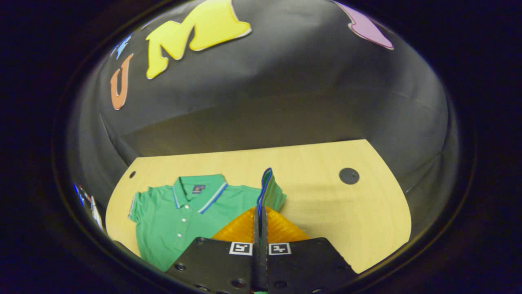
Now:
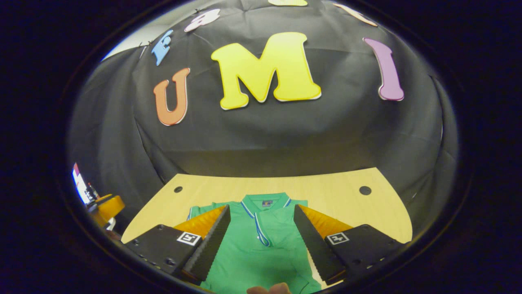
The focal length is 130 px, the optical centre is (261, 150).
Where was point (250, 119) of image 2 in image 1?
[170, 82]
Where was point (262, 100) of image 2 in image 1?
[180, 57]
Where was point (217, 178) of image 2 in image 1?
[164, 158]
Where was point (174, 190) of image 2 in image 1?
[130, 176]
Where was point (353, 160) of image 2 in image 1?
[328, 125]
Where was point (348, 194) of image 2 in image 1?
[320, 179]
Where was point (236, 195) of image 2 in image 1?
[171, 178]
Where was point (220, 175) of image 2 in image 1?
[166, 154]
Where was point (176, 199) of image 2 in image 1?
[130, 185]
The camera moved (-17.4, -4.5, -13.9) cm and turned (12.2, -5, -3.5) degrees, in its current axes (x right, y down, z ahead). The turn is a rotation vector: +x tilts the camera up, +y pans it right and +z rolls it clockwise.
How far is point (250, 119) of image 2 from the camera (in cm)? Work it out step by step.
Same point in image 1: (170, 82)
Lens distortion: too large to triangulate
Depth ≈ 43.7 cm
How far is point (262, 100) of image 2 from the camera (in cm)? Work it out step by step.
Same point in image 1: (180, 57)
Lens distortion: too large to triangulate
Depth ≈ 39.6 cm
